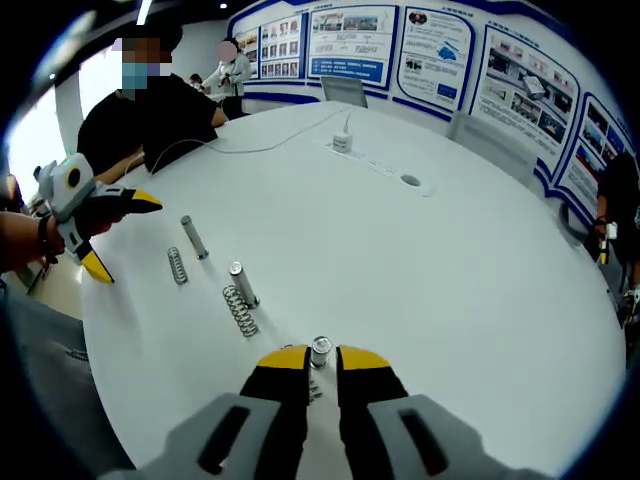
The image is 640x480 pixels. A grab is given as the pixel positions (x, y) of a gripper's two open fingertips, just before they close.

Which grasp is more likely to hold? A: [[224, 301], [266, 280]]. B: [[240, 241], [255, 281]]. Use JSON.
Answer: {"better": "A", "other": "finger_hits_object"}

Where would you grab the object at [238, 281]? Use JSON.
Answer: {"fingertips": [[215, 303], [272, 273]]}

